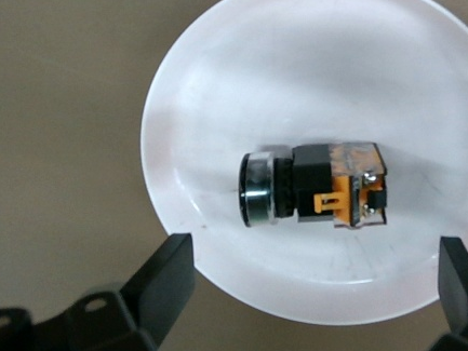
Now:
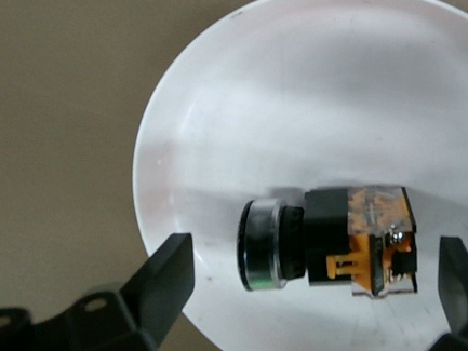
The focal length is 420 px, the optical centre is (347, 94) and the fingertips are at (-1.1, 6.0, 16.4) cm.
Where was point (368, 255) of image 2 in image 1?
[347, 193]
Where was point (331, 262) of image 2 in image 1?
[317, 200]
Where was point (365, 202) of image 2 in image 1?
[344, 154]
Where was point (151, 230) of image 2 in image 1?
[155, 184]
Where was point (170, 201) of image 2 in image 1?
[171, 157]
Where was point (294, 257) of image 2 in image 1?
[286, 198]
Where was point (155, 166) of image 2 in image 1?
[159, 126]
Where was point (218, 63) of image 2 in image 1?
[219, 36]
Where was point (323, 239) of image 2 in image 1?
[311, 180]
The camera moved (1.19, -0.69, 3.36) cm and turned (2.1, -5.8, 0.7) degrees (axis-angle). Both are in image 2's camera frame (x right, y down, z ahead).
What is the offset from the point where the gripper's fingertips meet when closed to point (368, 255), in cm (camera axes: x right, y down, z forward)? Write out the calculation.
In image 1: (347, 193)
Lens distortion: small
With the camera's turn undone = (347, 193) rotated by (-2.1, 5.8, -0.7) degrees = (391, 210)
Shift in y = 210 - 255 = -45 px
Pixels from centre = 210 - 94 = 116 px
Depth = (focal length · move down - pixels from centre · move ahead) / shift = (420 · (-0.69) - 116 · 3.36) / (-45) = (-289.8 - 389.76) / (-45) = -679.56 / (-45) = 15.1 cm
Right of the camera = (x - centre x) · depth / focal length = (368 - 347) · 15.1 / 420 = 0.8 cm
Down from the camera = (y - centre y) · depth / focal length = (255 - 94) · 15.1 / 420 = 5.8 cm
From the fingertips = (right, down, depth) - fingertips = (0.8, 5.8, 15.1) - (-1.1, 6.0, 16.4) = (1.9, -0.2, -1.3) cm
Between the fingers? yes
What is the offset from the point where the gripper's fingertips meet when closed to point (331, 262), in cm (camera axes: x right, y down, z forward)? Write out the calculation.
In image 1: (317, 200)
Lens distortion: small
With the camera's turn undone = (317, 200) rotated by (-2.1, 5.8, -0.7) degrees = (361, 216)
Shift in y = 216 - 262 = -46 px
Pixels from centre = 216 - 94 = 122 px
Depth = (focal length · move down - pixels from centre · move ahead) / shift = (420 · (-0.69) - 122 · 3.36) / (-46) = (-289.8 - 409.92) / (-46) = -699.72 / (-46) = 15.2 cm
Right of the camera = (x - centre x) · depth / focal length = (331 - 347) · 15.2 / 420 = -0.6 cm
Down from the camera = (y - centre y) · depth / focal length = (262 - 94) · 15.2 / 420 = 6.1 cm
From the fingertips = (right, down, depth) - fingertips = (-0.6, 6.1, 15.2) - (-1.1, 6.0, 16.4) = (0.5, 0.1, -1.2) cm
Between the fingers? yes
